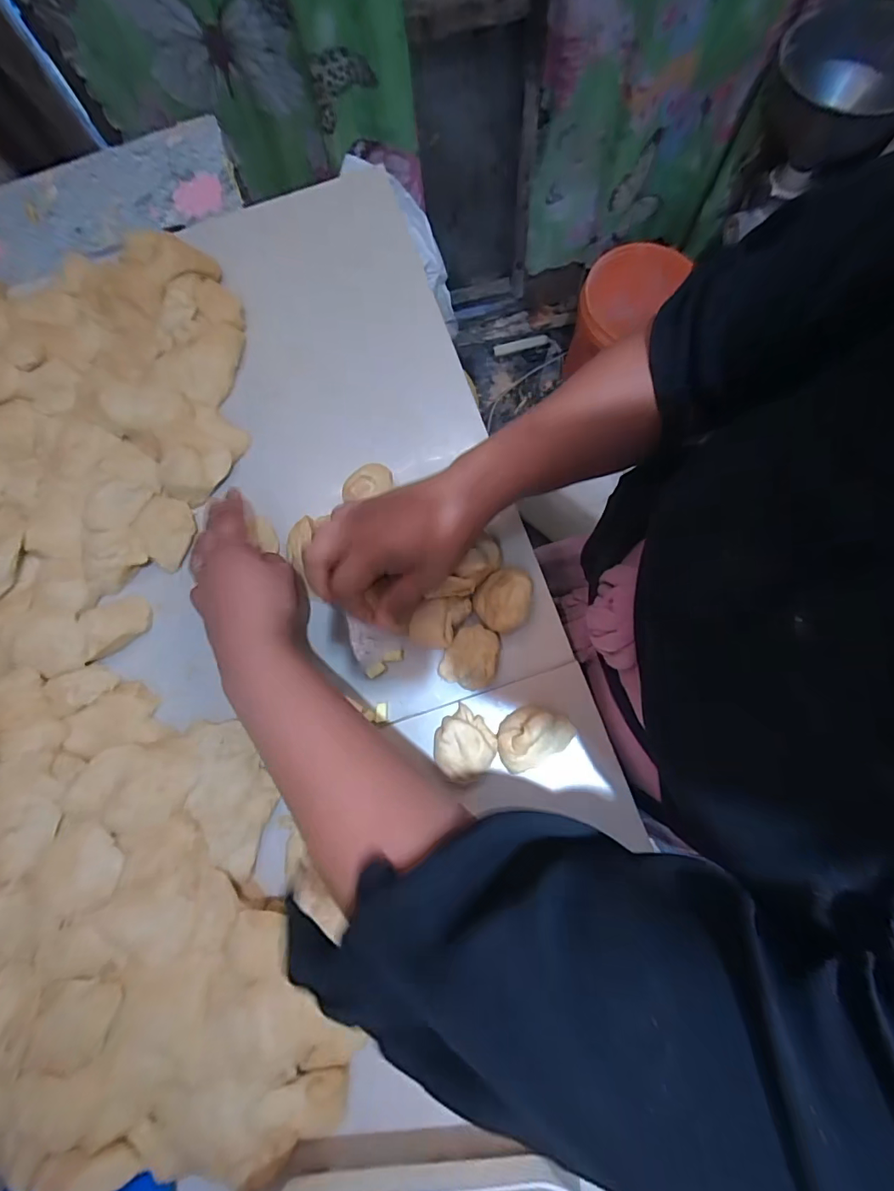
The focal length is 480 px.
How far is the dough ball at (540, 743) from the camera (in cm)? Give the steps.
Edges: (500, 761), (567, 719)
True span: about 6.2 cm
Span in the image = sqrt((567 - 500)^2 + (761 - 719)^2) = 79 px
Depth = focal length * true span / span in the image = 480 * 6.2 / 79 = 37.7 cm
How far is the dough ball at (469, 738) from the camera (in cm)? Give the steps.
Edges: (442, 719), (487, 772)
True span: about 5.5 cm
Span in the image = sqrt((487 - 442)^2 + (772 - 719)^2) = 70 px
Depth = focal length * true span / span in the image = 480 * 5.5 / 70 = 37.7 cm
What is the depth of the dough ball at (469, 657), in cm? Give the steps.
Edges: (486, 628), (461, 687)
True span: about 5.3 cm
Span in the image = sqrt((486 - 461)^2 + (687 - 628)^2) = 64 px
Depth = focal length * true span / span in the image = 480 * 5.3 / 64 = 39.8 cm
